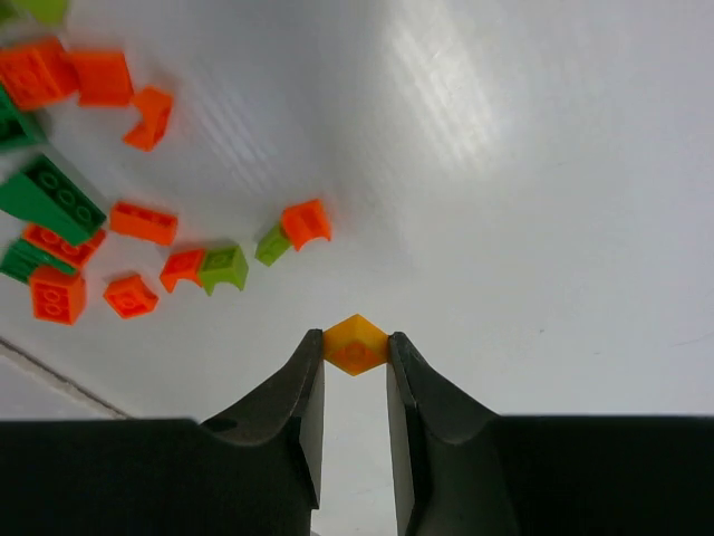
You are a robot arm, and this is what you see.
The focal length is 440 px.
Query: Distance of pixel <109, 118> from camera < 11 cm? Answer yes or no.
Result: No
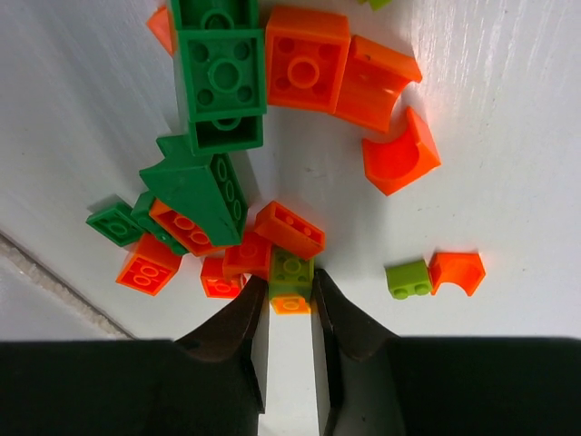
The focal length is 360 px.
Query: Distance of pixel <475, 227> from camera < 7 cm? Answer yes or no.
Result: No
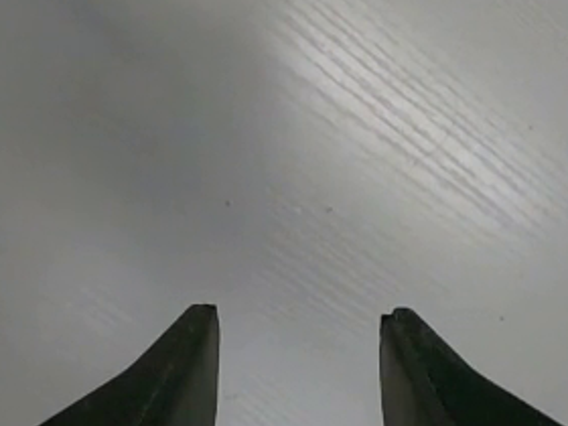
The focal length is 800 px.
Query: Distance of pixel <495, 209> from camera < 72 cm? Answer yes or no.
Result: Yes
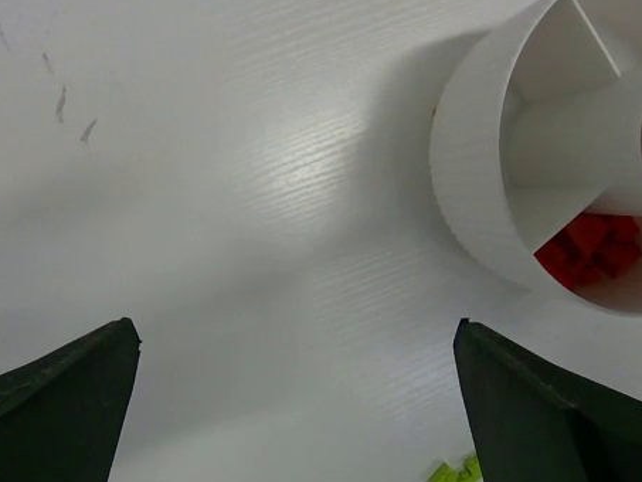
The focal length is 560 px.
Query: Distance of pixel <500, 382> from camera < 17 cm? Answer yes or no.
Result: Yes
